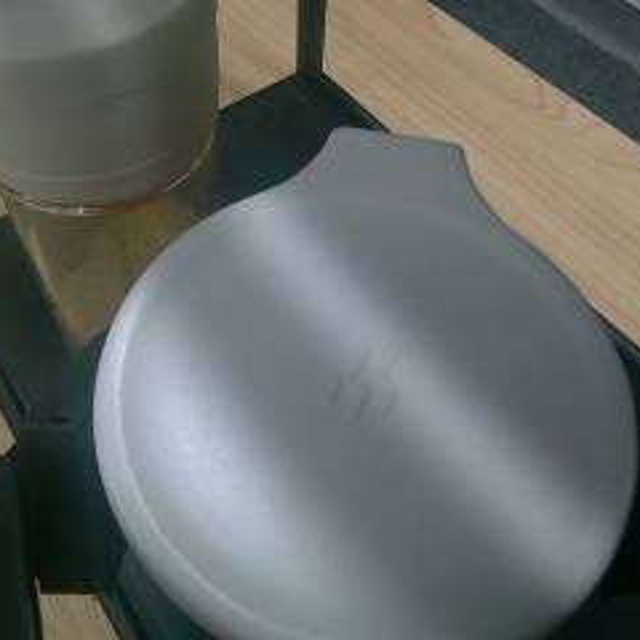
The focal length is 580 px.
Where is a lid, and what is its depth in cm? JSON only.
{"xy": [366, 412], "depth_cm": 7.5}
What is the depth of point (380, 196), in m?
0.09
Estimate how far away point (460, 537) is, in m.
0.07
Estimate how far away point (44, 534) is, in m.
0.07
